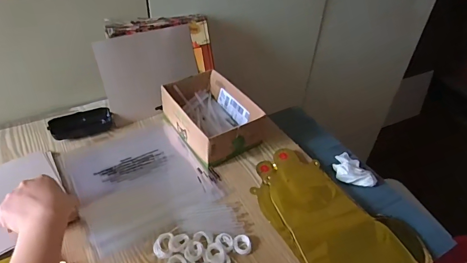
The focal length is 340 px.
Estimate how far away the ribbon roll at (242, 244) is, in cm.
48.2
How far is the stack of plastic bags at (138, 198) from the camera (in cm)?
57.4
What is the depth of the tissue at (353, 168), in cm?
61.8
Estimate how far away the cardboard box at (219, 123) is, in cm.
65.2
